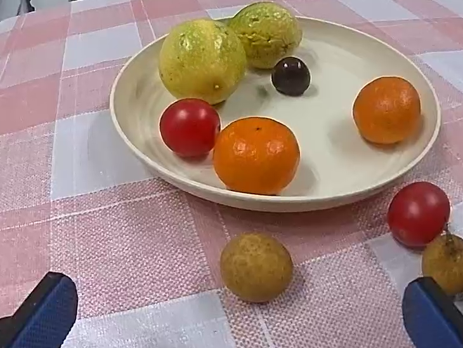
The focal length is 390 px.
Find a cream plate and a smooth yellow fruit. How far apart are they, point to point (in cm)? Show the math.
Cream plate: pixel (342, 170), depth ≈ 20.2 cm
Smooth yellow fruit: pixel (202, 61), depth ≈ 20.8 cm
Difference across the image ≈ 9.5 cm
Depth difference = 20.8 − 20.2 = 0.6 cm
Total distance = √(difference across the image² + depth difference²) = √(9.5² + 0.6²) = 9.5 cm
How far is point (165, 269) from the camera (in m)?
0.164
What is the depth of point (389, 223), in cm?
16.6
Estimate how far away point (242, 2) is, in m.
0.394
